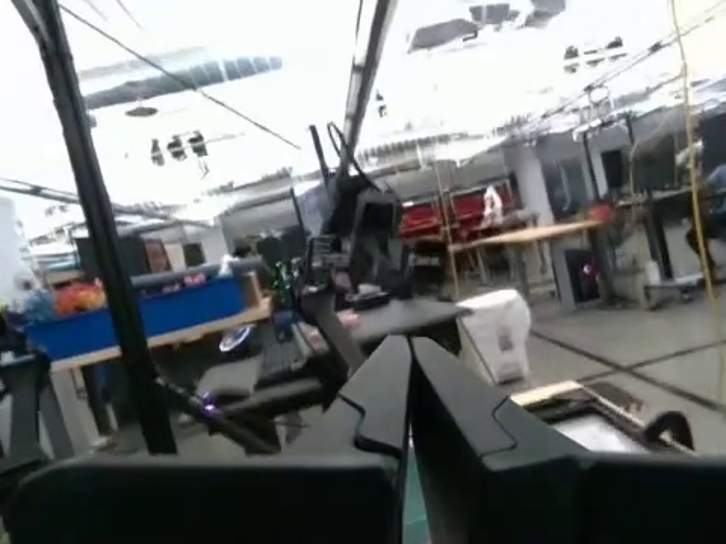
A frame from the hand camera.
(1) How far is point (x=241, y=292) from me, looking through this camera? I need it in cm.
Solution: The depth is 319 centimeters.
(2) Which is closer: point (x=17, y=212), point (x=347, y=218)?
Solution: Point (x=347, y=218), I think.
(3) does the camera sit more than 600 centimeters from point (x=23, y=315)
(Y/N)
Solution: N
(4) In this picture, how far from the camera is point (x=672, y=55)? I need it in cm.
Solution: Roughly 500 centimeters.
(5) Of the two, point (x=257, y=268) and point (x=507, y=216), which one is farther back?
Solution: Point (x=507, y=216) lies farther out.
(6) how far away is point (x=347, y=218) from point (x=17, y=212)
I need it in cm.
Solution: 471 centimeters or so.
(7) Measure point (x=257, y=268) to point (x=672, y=55), straight line. I need it in cm.
Solution: About 477 centimeters apart.
